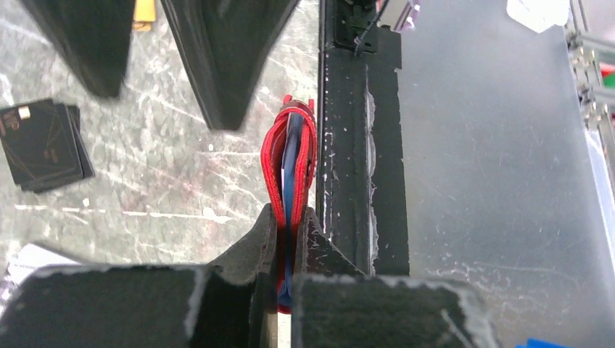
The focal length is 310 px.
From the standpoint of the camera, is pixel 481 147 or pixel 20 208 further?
pixel 481 147

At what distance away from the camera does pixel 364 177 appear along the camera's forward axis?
42.3cm

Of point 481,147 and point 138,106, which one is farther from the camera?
point 481,147

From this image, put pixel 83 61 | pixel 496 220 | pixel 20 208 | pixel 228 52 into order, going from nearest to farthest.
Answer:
pixel 228 52 < pixel 83 61 < pixel 20 208 < pixel 496 220

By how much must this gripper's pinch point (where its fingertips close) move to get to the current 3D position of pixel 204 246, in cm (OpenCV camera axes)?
(-10.9, 6.2, 20.2)

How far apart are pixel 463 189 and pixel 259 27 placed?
44.6 cm

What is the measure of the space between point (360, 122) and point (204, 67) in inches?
14.81

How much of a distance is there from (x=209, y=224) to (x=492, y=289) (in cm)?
39.3

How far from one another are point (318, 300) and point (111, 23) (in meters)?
0.13

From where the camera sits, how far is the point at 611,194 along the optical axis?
54.7 cm

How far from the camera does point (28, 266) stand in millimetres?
294

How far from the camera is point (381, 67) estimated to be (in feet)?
1.55

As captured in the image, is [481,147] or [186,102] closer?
[186,102]

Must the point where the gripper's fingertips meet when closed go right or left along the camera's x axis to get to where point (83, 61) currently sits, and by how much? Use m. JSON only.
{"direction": "left", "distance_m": 0.075}

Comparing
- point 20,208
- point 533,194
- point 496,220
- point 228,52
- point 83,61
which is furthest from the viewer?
point 533,194

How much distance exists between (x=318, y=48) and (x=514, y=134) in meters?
0.36

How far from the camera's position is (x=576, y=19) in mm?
647

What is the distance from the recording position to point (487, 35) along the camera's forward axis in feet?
1.84

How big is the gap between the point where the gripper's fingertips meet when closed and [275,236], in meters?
0.05

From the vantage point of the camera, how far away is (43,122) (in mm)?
329

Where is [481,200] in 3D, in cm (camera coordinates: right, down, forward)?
(26.1, 3.7, 46.6)

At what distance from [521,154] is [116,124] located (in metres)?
0.59

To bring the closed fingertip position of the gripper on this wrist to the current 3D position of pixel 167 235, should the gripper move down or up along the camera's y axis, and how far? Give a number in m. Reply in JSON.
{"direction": "down", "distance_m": 0.048}

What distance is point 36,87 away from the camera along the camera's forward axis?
1.129 feet

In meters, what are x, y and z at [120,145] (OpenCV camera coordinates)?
(-0.211, -0.035, 0.353)

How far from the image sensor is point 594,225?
0.52 meters

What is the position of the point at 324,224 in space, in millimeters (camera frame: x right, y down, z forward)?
(22, 61, 394)
